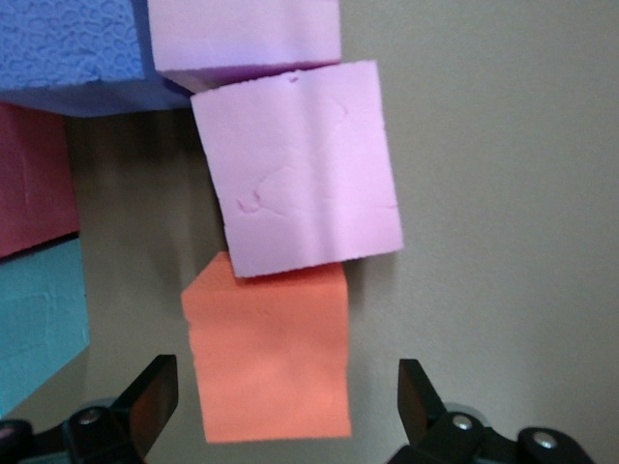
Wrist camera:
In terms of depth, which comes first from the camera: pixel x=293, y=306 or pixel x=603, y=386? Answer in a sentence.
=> Looking at pixel x=293, y=306 and pixel x=603, y=386, the camera sits closer to pixel x=293, y=306.
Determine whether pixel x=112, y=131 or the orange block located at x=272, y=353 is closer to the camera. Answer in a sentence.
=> Comparing how far pixel x=112, y=131 and the orange block located at x=272, y=353 are from the camera, the nearer is the orange block located at x=272, y=353.
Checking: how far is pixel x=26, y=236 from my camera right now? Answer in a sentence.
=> The range from the camera to pixel x=26, y=236 is 15.1cm.
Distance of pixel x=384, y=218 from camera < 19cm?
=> yes
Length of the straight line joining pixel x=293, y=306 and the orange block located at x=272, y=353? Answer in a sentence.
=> As the crow flies, pixel x=293, y=306 to the orange block located at x=272, y=353 is 1.9cm.
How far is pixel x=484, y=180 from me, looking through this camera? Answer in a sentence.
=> The distance between the camera and pixel x=484, y=180 comes out to 18.0cm.
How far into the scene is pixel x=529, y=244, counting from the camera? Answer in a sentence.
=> The depth at pixel x=529, y=244 is 18.6cm.
